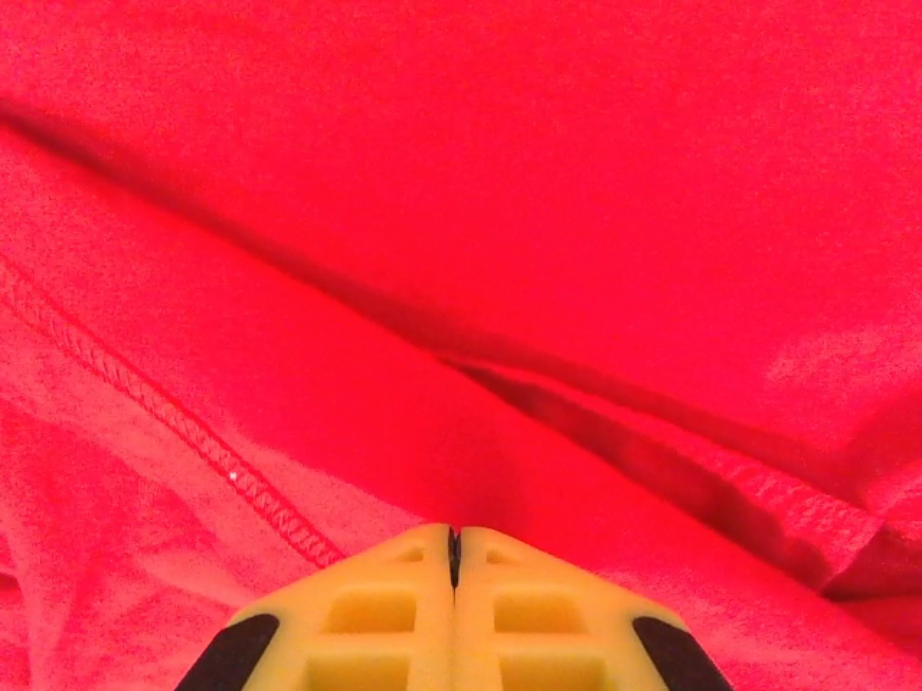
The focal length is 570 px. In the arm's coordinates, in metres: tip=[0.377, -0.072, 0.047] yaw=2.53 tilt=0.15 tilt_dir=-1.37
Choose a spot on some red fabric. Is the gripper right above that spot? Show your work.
Red fabric: pixel (555, 274)
Going straight down, the gripper lands at: (462, 520)
Offset right in the image ~ 0.014 m
Offset up in the image ~ 0.044 m
Image right, in the arm's axes = (cos(yaw), sin(yaw)) = (cos(2.53), sin(2.53)) = (-0.819, 0.574)
Image up, in the arm's axes = (-sin(yaw), cos(yaw)) = (-0.574, -0.819)
Move = offset right * image right + offset up * image up = 0.014 * (-0.819, 0.574) + 0.044 * (-0.574, -0.819) = (-0.037, -0.028) m
New position = tip + move = (0.377, -0.072) + (-0.037, -0.028) = (0.340, -0.100) m
Length of the move = sqrt((-0.037)**2 + (-0.028)**2) = 0.046 m
Lined up (within 0.02 m)? 0.046 >= 0.02, so no
